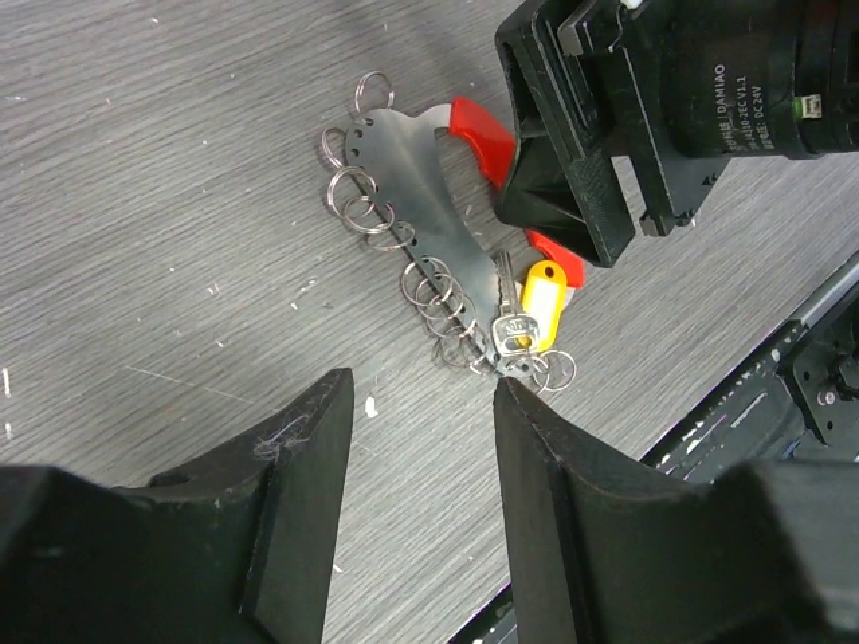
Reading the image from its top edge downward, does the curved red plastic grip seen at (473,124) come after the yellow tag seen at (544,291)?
No
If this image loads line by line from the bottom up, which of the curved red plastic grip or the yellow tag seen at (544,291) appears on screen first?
The yellow tag
